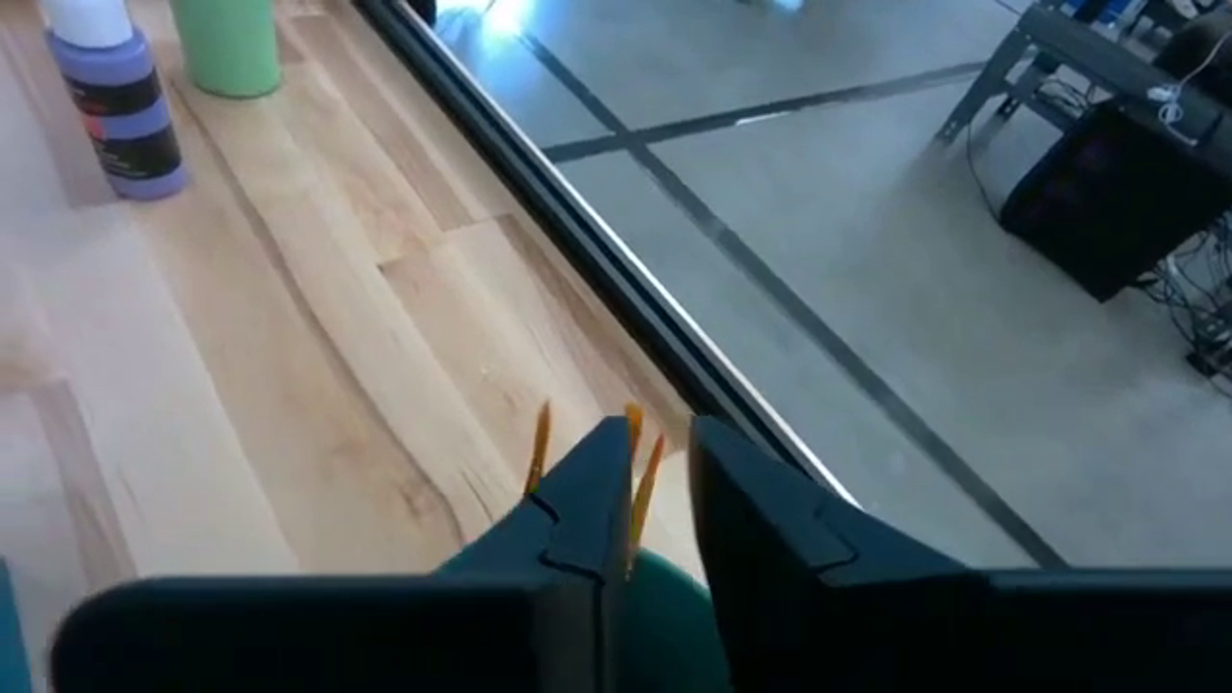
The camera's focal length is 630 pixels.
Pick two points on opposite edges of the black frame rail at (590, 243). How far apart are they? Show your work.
True size ~ 2.6 cm
Edge pixels: (570, 262), (605, 231)
Size in pixels = sqrt((605 - 570)**2 + (262 - 231)**2) = 47 px
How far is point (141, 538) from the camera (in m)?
0.219
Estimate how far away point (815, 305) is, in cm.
173.6
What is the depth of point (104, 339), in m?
0.259
